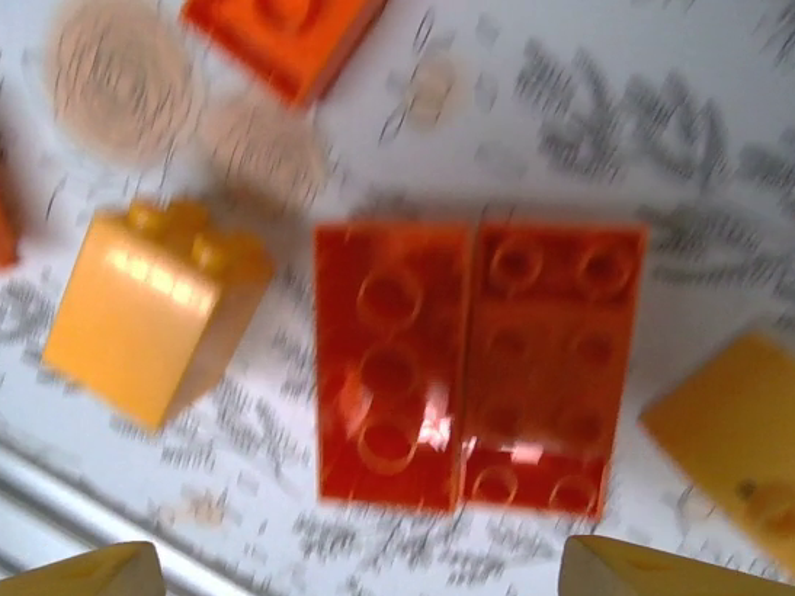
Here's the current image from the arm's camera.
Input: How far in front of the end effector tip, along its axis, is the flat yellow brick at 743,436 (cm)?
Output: 2.8 centimeters or so.
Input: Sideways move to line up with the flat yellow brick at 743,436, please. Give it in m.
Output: From here, 0.080 meters right.
